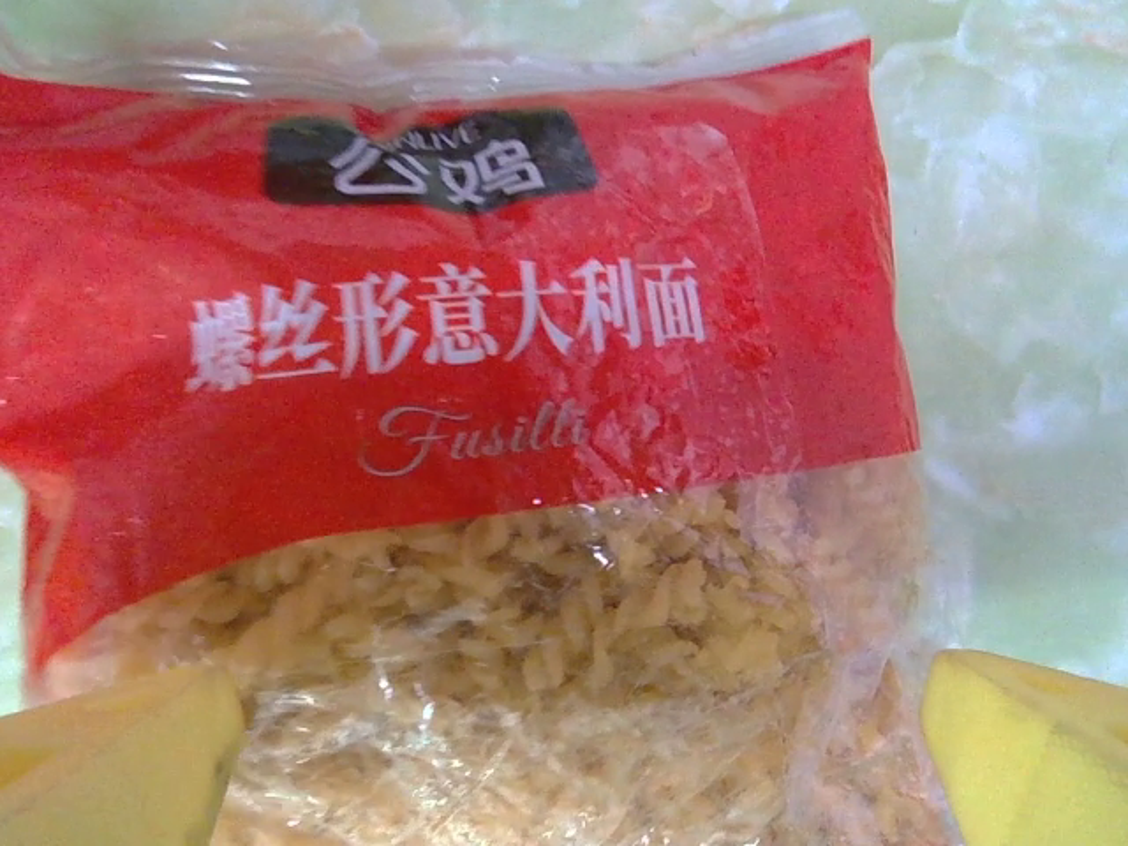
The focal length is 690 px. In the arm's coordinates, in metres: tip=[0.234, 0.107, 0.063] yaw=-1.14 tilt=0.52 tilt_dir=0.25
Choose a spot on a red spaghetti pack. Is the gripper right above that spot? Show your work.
Red spaghetti pack: at (483, 423)
Spot straight below the gripper: (575, 673)
Offset right in the picture ≈ -0.013 m
Offset up in the picture ≈ 0.037 m
Picture right, in the arm's axes = (cos(yaw), sin(yaw)) = (cos(-1.14), sin(-1.14)) = (0.418, -0.909)
Picture up, in the arm's axes = (-sin(yaw), cos(yaw)) = (0.909, 0.418)
Move = offset right * picture right + offset up * picture up = -0.013 * (0.418, -0.909) + 0.037 * (0.909, 0.418) = (0.028, 0.027) m
Goal = tip + move = (0.234, 0.107) + (0.028, 0.027) = (0.262, 0.134) m
Length of the move = sqrt(0.028^2 + 0.027^2) = 0.039 m
Lined up (within 0.02 m)? 0.039 >= 0.02, so no
